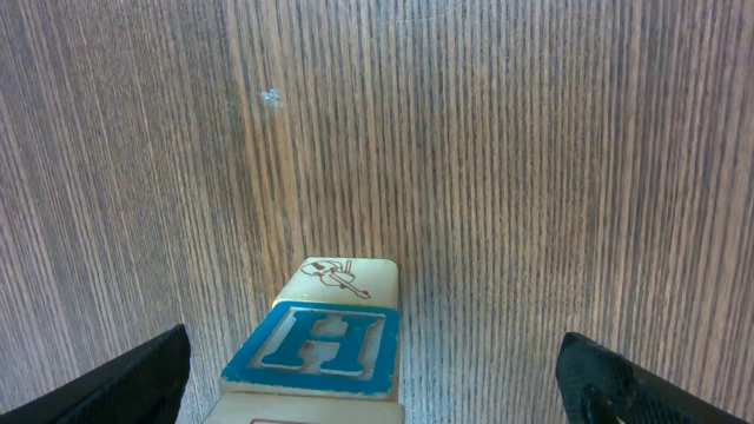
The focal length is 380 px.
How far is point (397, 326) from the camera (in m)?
0.08
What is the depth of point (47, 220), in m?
0.13
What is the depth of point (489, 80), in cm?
10.8
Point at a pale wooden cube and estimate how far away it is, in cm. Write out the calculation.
Position in the image: (331, 280)
Edge pixels: (290, 279), (397, 283)
Apparent size = sqrt((397 - 290)^2 + (283 - 279)^2) = 107 px
Real size ≈ 3.0 cm
Distance = focal length * real size / apparent size = 380 * 3.0 / 107 = 10.7 cm
